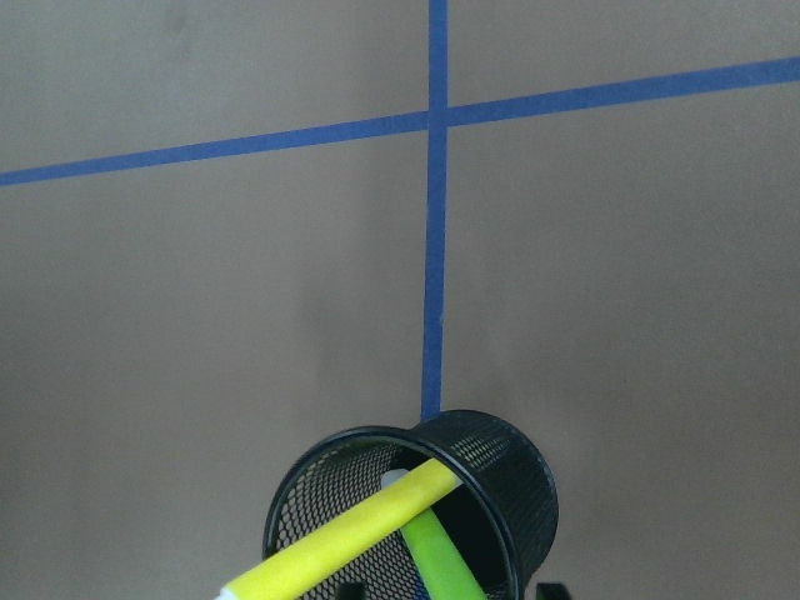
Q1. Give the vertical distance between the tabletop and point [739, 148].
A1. about 0.0 inches

